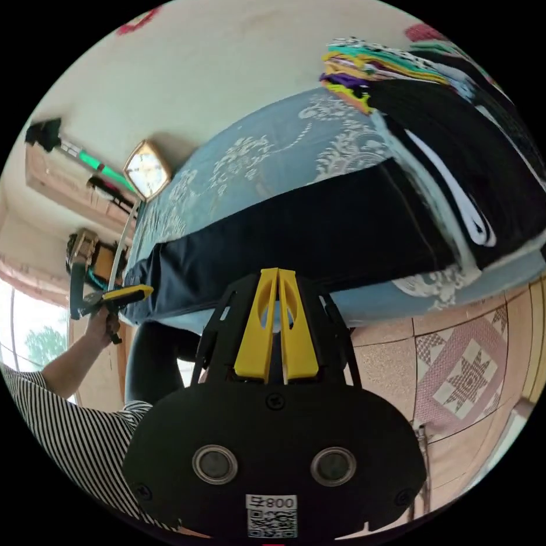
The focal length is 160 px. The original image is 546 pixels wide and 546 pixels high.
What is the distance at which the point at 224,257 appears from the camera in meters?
0.428

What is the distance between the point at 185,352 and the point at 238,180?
0.757m

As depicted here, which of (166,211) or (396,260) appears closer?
(396,260)

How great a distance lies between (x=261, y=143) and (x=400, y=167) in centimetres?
54.7

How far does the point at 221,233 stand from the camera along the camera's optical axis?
46.9 cm

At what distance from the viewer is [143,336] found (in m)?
0.514

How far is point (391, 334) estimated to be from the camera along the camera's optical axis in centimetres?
69.9

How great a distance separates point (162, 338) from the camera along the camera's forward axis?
0.558 metres

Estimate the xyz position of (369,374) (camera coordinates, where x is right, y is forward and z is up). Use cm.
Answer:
(52.2, 69.2, -54.8)

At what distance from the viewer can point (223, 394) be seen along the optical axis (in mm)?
46

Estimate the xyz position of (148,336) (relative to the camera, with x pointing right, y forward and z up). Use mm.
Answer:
(-505, 524, -251)

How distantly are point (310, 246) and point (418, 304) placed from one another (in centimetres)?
24.5

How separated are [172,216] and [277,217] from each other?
70.1 cm

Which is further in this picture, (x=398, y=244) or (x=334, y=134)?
(x=334, y=134)

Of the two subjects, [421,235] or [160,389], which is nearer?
[421,235]

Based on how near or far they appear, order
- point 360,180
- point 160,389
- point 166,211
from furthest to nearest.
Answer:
point 166,211 > point 160,389 > point 360,180

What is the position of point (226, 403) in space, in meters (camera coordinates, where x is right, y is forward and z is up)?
(-0.016, 0.043, -0.043)

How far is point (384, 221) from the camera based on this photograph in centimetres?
25.5

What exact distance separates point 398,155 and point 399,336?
829 mm

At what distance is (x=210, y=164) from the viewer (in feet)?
2.402

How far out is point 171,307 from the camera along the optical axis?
0.486 m

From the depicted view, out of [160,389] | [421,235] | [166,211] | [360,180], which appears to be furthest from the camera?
[166,211]

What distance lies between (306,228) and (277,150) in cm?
38.4
